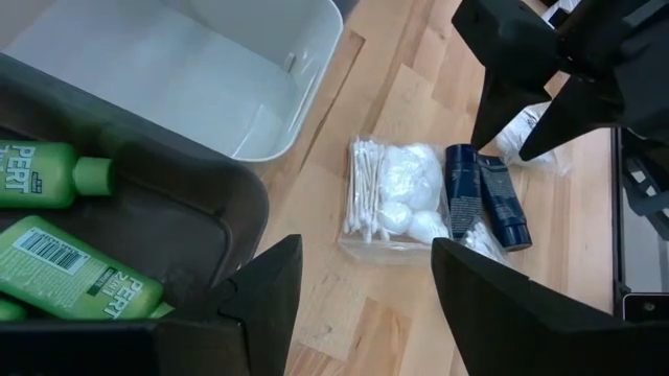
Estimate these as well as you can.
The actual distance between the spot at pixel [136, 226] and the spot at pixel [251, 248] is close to 4in.
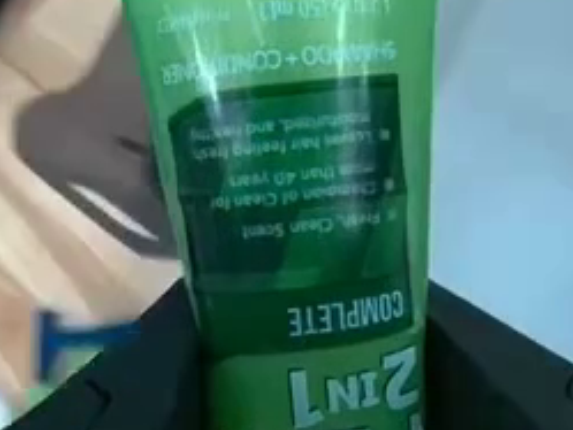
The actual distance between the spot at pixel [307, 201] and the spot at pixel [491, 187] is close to 9in.
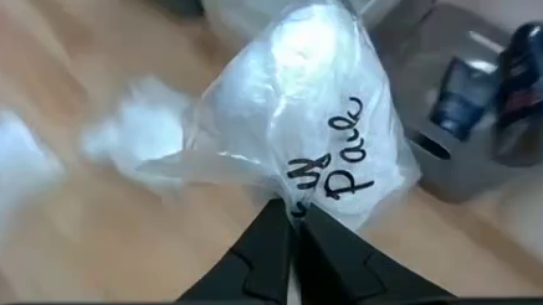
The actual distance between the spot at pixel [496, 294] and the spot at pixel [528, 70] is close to 7in.
